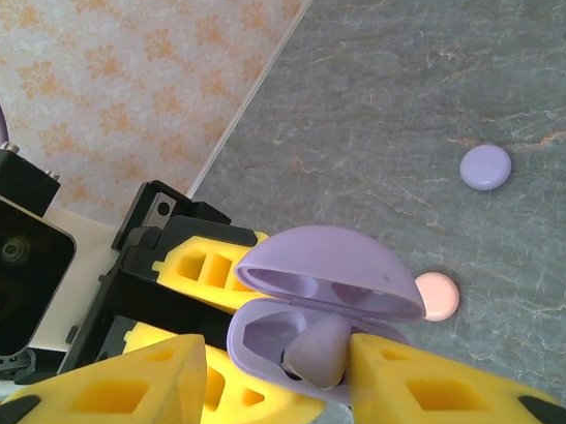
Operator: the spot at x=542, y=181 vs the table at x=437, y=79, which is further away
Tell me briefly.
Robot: Farther: the table at x=437, y=79
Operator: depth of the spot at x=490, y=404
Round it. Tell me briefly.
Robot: The camera is 6 centimetres from the spot at x=490, y=404.
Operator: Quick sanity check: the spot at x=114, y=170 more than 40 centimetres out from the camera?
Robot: yes
